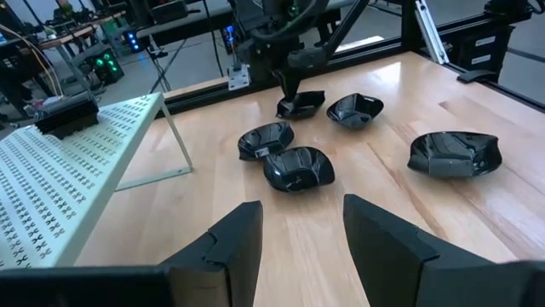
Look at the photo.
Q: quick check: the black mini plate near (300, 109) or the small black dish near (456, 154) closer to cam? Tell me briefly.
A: Going with the small black dish.
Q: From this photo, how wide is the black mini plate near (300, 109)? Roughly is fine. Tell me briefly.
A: 48 millimetres
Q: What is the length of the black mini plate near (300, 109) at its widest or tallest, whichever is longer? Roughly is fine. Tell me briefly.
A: 81 millimetres end to end.
